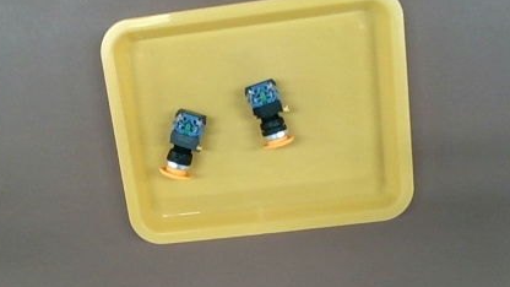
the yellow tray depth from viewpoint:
21.6 inches
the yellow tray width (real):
13.1 inches
